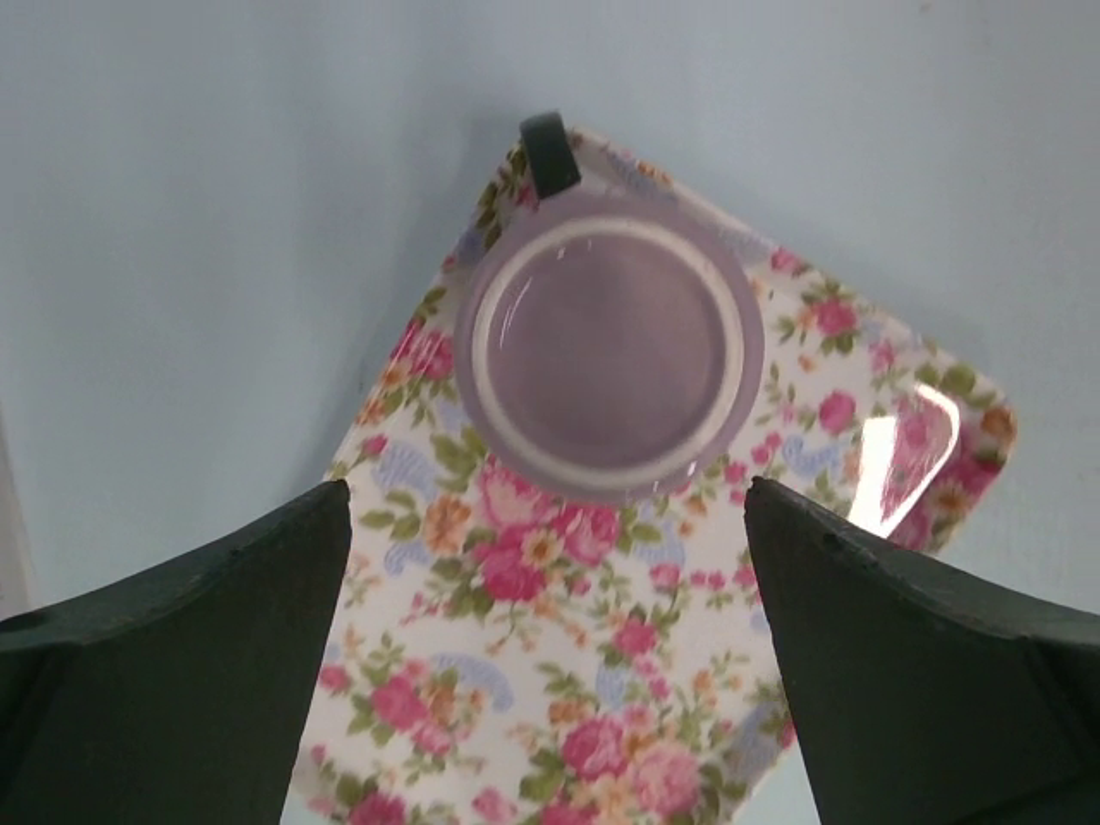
(1) How far back from the lens is the flowered tray @ <568, 722>?
Solution: 11.3 in.
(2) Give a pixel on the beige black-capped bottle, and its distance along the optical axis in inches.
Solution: No beige black-capped bottle in view.
(3) Find an upside-down purple mug. Give the pixel, then the depth in inches.
Solution: <611, 353>, 6.8 in
